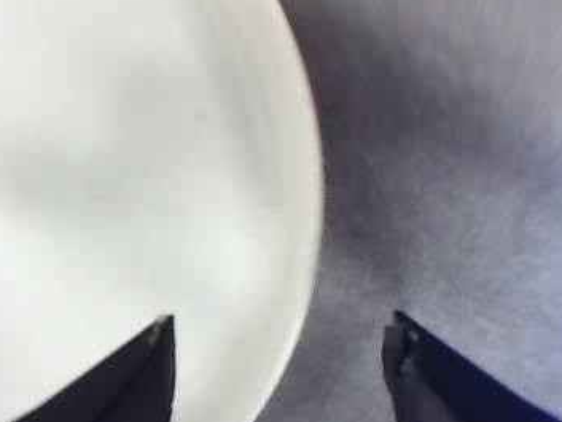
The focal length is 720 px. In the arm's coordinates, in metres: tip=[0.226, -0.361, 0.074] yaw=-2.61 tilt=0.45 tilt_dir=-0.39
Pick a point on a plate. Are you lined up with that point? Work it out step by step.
Plate: pixel (42, 120)
Spot straight below the gripper: (343, 294)
Offset right in the picture ≈ -0.078 m
Offset up in the picture ≈ 0.046 m
Picture right, in the arm's axes = (cos(yaw), sin(yaw)) = (cos(-2.61), sin(-2.61)) = (-0.862, -0.507)
Picture up, in the arm's axes = (-sin(yaw), cos(yaw)) = (0.507, -0.862)
Move = offset right × picture right + offset up × picture up = -0.078 × (-0.862, -0.507) + 0.046 × (0.507, -0.862) = (0.091, 0.000) m
Target = tip + move = (0.226, -0.361) + (0.091, 0.000) = (0.317, -0.361) m
Length of the move = √(0.091² + 0.000²) = 0.091 m
Lined up (within 0.02 m)? 0.091 ≥ 0.02, so no
